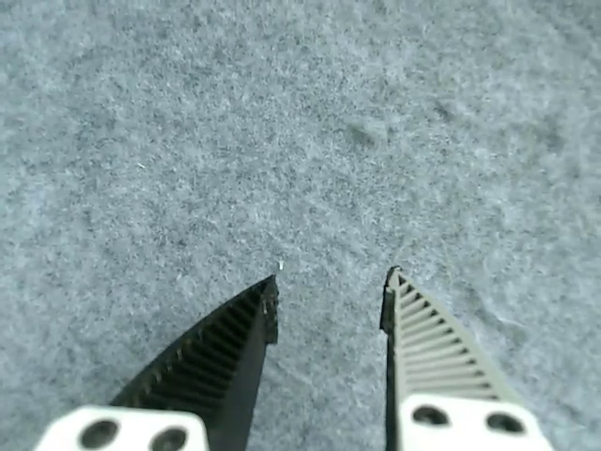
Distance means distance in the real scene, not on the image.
The direct distance between the point at x=515, y=277 and the point at x=444, y=202 works out to 3.4 cm.
The distance between the lens and the point at x=445, y=429 is 7.2 cm.
The estimated depth of the point at x=444, y=202 from the camera is 14.2 cm.
A string stretched from the grey carpet at x=281, y=114 to the point at x=514, y=180 would measure 8.1 cm.
The scene depth at the grey carpet at x=281, y=114 is 14.5 cm.
Measured from the camera, the point at x=515, y=277 is 14.1 cm away.
